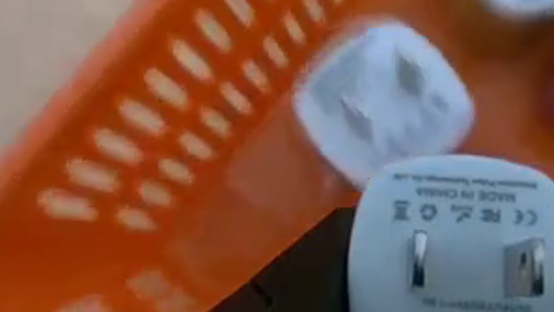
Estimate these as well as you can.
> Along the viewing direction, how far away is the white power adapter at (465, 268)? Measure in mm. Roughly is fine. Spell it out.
eighty-three millimetres
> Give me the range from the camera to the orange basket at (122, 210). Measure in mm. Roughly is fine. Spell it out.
one hundred thirty-four millimetres
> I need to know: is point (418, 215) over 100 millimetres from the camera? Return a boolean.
false
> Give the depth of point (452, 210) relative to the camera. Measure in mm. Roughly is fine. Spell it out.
eighty-four millimetres
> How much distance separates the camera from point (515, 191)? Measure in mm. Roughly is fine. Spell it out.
eighty-three millimetres
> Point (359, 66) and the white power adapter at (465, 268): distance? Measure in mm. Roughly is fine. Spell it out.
fifty-one millimetres
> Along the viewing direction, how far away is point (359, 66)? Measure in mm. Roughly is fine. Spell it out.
one hundred twenty millimetres
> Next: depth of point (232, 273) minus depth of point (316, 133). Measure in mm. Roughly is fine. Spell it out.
thirty-five millimetres
